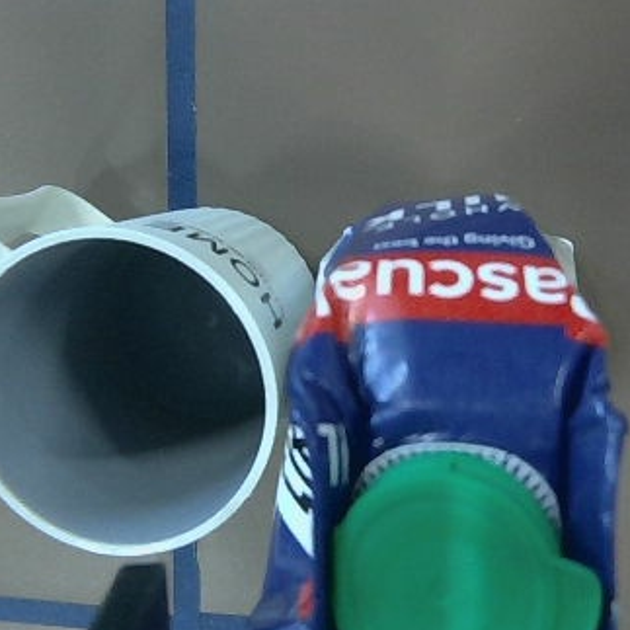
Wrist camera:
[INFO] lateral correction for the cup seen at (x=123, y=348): Left
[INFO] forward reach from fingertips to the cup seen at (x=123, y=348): 14 centimeters
